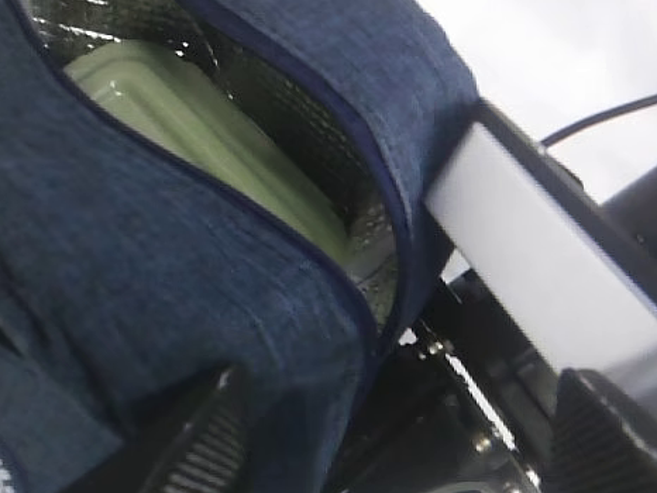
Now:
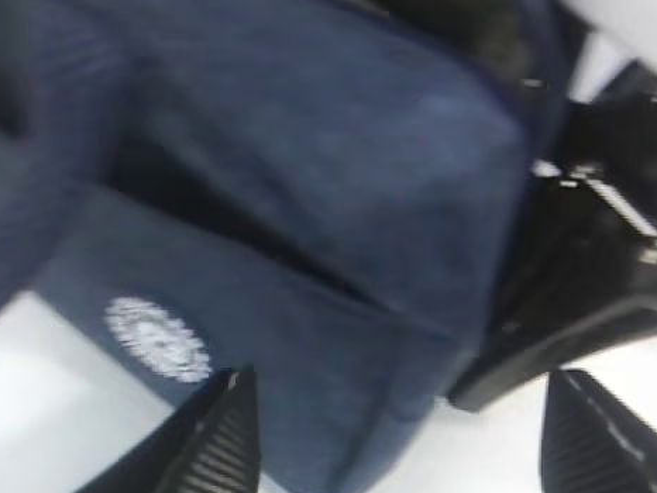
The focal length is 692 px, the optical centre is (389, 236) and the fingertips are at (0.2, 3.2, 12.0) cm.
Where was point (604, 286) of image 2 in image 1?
[438, 466]
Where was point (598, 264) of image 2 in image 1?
[437, 441]
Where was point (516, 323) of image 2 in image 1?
[349, 490]
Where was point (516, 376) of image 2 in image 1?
out of view
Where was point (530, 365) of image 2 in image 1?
out of view
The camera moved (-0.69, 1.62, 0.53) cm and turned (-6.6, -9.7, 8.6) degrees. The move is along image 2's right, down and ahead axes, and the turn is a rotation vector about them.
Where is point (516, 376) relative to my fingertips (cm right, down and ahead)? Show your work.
Match in image 1: out of view, so can't triangulate
Depth ≈ 20.8 cm
Right of the camera = (x - centre x) × depth / focal length = (516 - 389) × 20.8 / 692 = 3.8 cm
Down from the camera = (y - centre y) × depth / focal length = (376 - 236) × 20.8 / 692 = 4.2 cm
From the fingertips = (right, down, depth) - fingertips = (3.8, 4.2, 20.8) - (0.2, 3.2, 12.0) = (3.6, 1.0, 8.8) cm
Would closing now pinch that exact spot? no
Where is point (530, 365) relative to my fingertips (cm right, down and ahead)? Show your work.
Match in image 1: out of view, so can't triangulate
Depth ≈ 20.1 cm
Right of the camera = (x - centre x) × depth / focal length = (530 - 389) × 20.1 / 692 = 4.1 cm
Down from the camera = (y - centre y) × depth / focal length = (365 - 236) × 20.1 / 692 = 3.7 cm
From the fingertips = (right, down, depth) - fingertips = (4.1, 3.7, 20.1) - (0.2, 3.2, 12.0) = (3.9, 0.5, 8.1) cm
Would closing now pinch that exact spot? no
